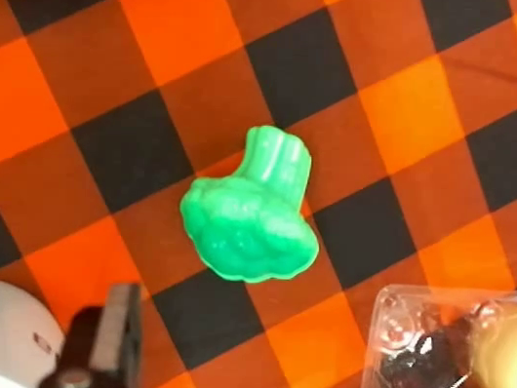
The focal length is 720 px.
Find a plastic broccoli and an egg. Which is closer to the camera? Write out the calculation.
Plastic broccoli: pixel (253, 236), depth ≈ 26.5 cm
Egg: pixel (508, 380), depth ≈ 29.8 cm
Compare the depths: 26.5 < 29.8
Closer to the camera: plastic broccoli
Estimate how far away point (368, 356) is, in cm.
33.8
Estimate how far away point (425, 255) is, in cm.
33.6
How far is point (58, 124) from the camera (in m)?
0.295
